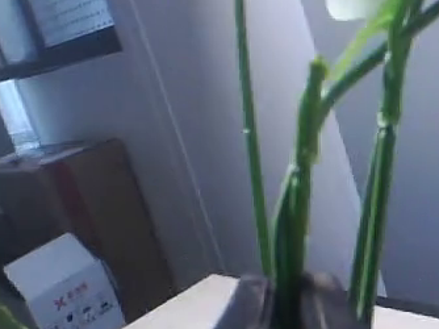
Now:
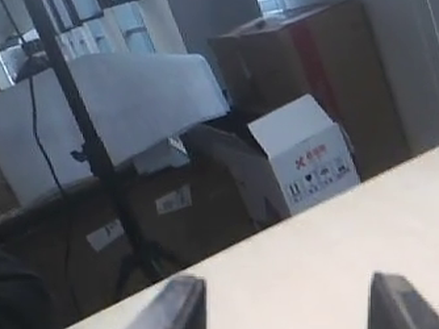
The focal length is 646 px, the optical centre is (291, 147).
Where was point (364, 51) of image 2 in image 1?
[125, 188]
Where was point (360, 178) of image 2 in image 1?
[125, 315]
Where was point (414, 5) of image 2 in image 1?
[169, 148]
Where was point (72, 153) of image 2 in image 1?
out of view
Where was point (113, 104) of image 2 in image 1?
out of view
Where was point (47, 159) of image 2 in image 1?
out of view
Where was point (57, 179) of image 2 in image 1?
out of view
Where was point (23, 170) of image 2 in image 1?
out of view
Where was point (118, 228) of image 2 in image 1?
out of view
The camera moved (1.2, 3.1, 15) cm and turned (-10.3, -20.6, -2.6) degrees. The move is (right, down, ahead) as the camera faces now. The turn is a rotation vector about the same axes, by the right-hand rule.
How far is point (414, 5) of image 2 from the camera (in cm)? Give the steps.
In image 1: (169, 148)
Lens distortion: small
With the camera's turn undone = (169, 148) rotated by (10.3, 20.6, 2.6) degrees = (407, 29)
Disparity in y = 29 - 5 = 24 px
Pixels from centre = 29 - 147 = -118 px
Depth = (focal length * move down - pixels from centre * move ahead) / disparity = (646 * 3.1 - (-118) * 15) / 24 = (2002.6 - (-1770)) / 24 = 3772.6 / 24 = 157.2 cm
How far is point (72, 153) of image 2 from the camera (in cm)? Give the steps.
In image 1: out of view, so can't triangulate
Depth: about 202.0 cm
